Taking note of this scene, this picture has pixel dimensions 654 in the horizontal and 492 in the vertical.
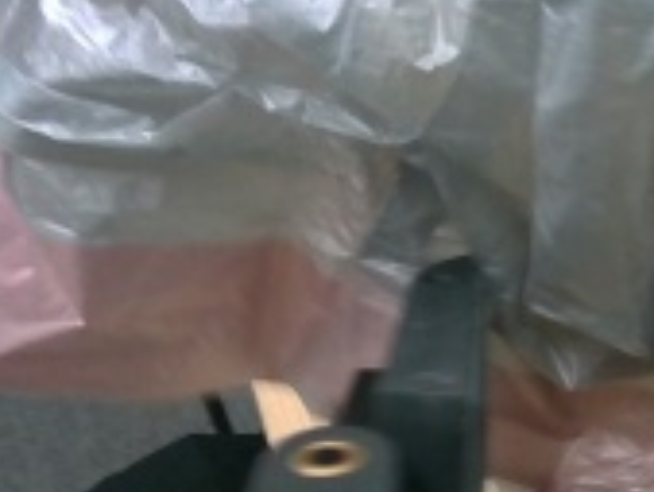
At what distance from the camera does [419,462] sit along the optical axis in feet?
0.248

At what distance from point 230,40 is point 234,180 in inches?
0.95

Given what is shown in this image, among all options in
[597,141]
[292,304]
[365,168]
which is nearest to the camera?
[597,141]

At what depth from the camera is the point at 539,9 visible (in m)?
0.084

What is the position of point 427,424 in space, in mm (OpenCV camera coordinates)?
(9, 16, 76)

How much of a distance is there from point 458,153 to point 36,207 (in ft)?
0.207

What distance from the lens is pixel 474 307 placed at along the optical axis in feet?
0.299

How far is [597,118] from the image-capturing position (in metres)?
0.084

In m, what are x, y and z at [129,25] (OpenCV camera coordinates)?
(-0.023, -0.026, 0.108)

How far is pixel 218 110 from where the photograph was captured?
10.5 cm

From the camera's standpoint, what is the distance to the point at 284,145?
109 mm

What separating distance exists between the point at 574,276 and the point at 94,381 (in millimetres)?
97

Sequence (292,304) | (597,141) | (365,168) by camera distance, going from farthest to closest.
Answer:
(292,304), (365,168), (597,141)

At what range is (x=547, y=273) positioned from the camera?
9.3 cm

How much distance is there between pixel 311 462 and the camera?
72 mm

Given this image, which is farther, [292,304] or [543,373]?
[292,304]

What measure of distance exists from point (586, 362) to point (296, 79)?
50 millimetres

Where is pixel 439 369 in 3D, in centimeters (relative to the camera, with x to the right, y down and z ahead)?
(1.1, 1.2, 8.0)

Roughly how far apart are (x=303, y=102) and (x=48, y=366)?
0.254 feet

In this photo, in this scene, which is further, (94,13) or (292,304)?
(292,304)

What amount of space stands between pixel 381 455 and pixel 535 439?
0.184 feet

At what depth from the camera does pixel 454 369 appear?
8.0 centimetres

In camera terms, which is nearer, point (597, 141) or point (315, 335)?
point (597, 141)
